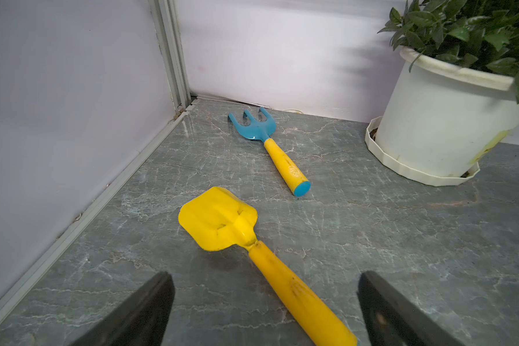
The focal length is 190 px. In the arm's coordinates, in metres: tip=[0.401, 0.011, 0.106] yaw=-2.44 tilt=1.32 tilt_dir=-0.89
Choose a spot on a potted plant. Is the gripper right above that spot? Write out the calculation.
Potted plant: at (465, 93)
Where the gripper would land: (255, 332)
Offset right in the image ≈ 0.214 m
Offset up in the image ≈ 0.168 m
Image right, in the arm's axes = (cos(yaw), sin(yaw)) = (cos(-2.44), sin(-2.44)) = (-0.764, -0.645)
Image up, in the arm's axes = (-sin(yaw), cos(yaw)) = (0.645, -0.764)
Move = offset right × image right + offset up × image up = 0.214 × (-0.764, -0.645) + 0.168 × (0.645, -0.764) = (-0.055, -0.266) m
Target = tip + move = (0.401, 0.011) + (-0.055, -0.266) = (0.346, -0.255) m
Distance to move = √((-0.055)² + (-0.266)²) = 0.272 m
Lined up (within 0.02 m)? 0.272 ≥ 0.02, so no
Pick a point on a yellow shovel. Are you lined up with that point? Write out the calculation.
Yellow shovel: at (218, 220)
Where the gripper would land: (255, 332)
Offset right in the image ≈ -0.041 m
Offset up in the image ≈ 0.082 m
Image right, in the arm's axes = (cos(yaw), sin(yaw)) = (cos(-2.44), sin(-2.44)) = (-0.764, -0.645)
Image up, in the arm's axes = (-sin(yaw), cos(yaw)) = (0.645, -0.764)
Move = offset right × image right + offset up × image up = -0.041 × (-0.764, -0.645) + 0.082 × (0.645, -0.764) = (0.084, -0.036) m
Target = tip + move = (0.401, 0.011) + (0.084, -0.036) = (0.485, -0.025) m
Distance to move = √(0.084² + (-0.036)²) = 0.091 m
Lined up (within 0.02 m)? 0.091 ≥ 0.02, so no
